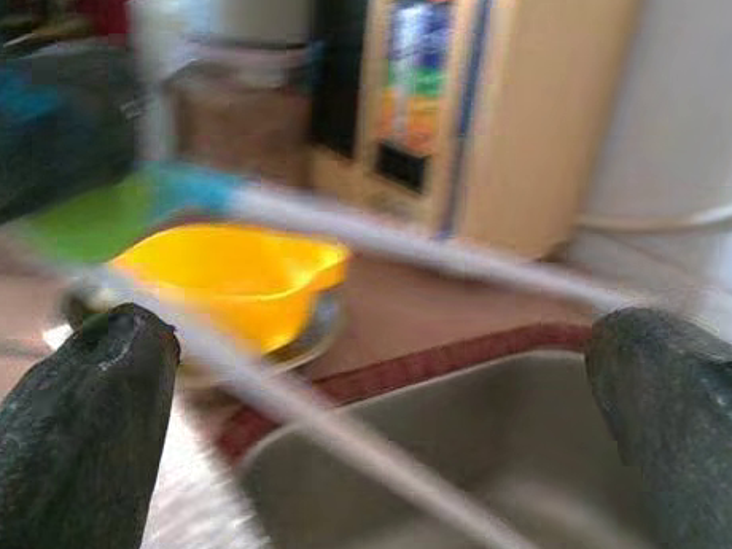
Of pixel (64, 376) and pixel (543, 492), which is a longer way from the camera?
A. pixel (543, 492)
B. pixel (64, 376)
A.
i need the depth for pixel (395, 105)
A. 0.513 metres
B. 0.144 metres
C. 0.272 metres
A.
Say how far pixel (720, 282) is from pixel (543, 492).
A. 0.211 metres
B. 0.457 metres
A.
